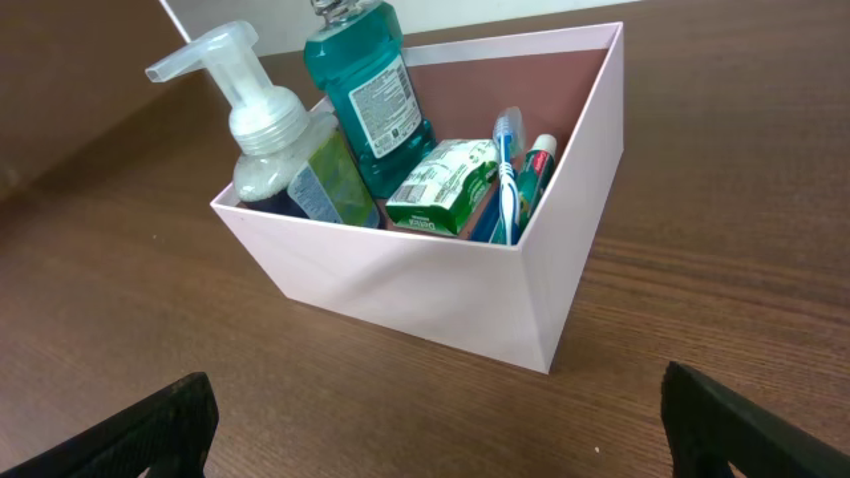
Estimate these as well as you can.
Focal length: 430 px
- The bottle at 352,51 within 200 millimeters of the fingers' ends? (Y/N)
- N.
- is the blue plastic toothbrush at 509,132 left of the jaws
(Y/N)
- N.
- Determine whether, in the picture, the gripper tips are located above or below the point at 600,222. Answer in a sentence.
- The gripper tips appear below the point at 600,222 in the picture.
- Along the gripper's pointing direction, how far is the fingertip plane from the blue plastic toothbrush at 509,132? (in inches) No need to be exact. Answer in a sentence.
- Projected onto the approach axis, the distance from the fingertips to the blue plastic toothbrush at 509,132 comes to 9 inches.
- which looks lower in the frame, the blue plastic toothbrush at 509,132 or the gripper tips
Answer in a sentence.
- In the frame, the gripper tips appear lower than the blue plastic toothbrush at 509,132.
